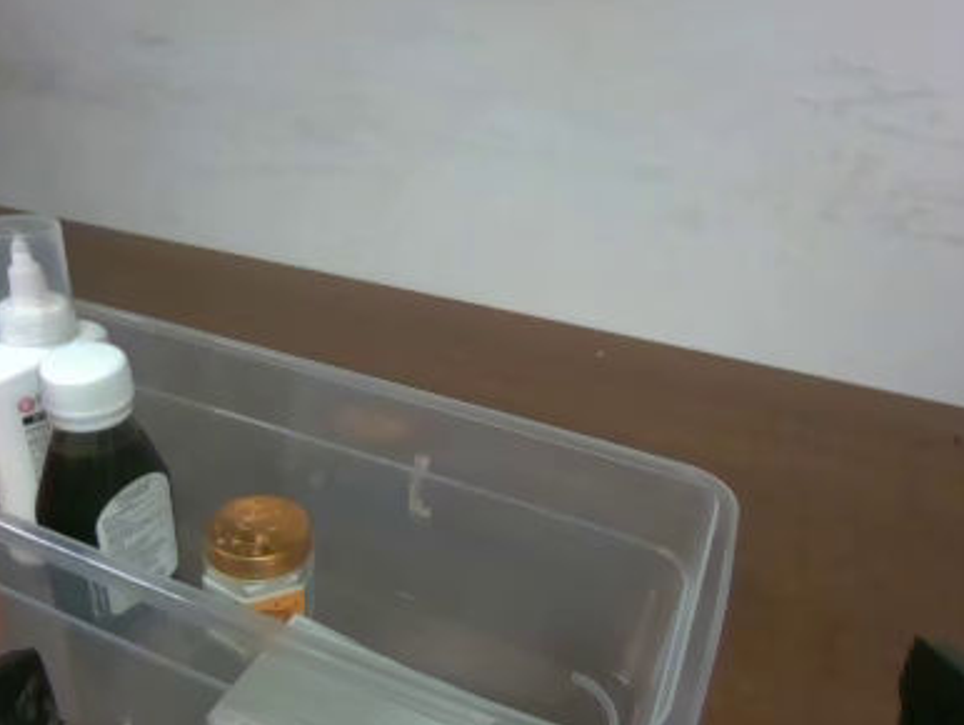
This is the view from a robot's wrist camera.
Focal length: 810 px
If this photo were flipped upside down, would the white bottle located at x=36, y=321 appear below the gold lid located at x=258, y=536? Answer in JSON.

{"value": "yes"}

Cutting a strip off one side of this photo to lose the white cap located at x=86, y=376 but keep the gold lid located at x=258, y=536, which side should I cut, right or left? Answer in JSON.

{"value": "left"}

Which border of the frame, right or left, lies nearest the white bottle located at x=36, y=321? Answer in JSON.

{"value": "left"}

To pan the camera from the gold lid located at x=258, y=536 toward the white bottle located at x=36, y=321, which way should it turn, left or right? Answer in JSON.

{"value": "left"}

